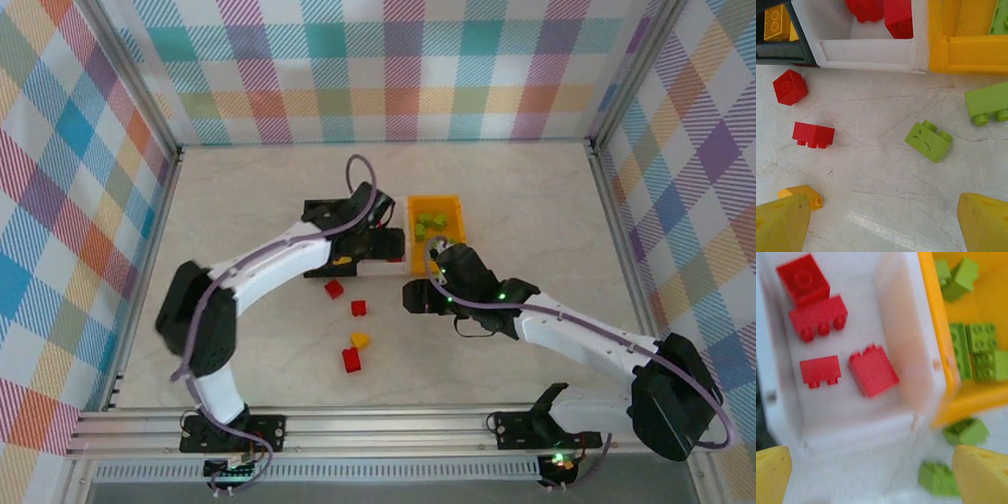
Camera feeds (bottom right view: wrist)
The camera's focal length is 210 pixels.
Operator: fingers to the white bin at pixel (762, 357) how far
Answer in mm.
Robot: About 85mm
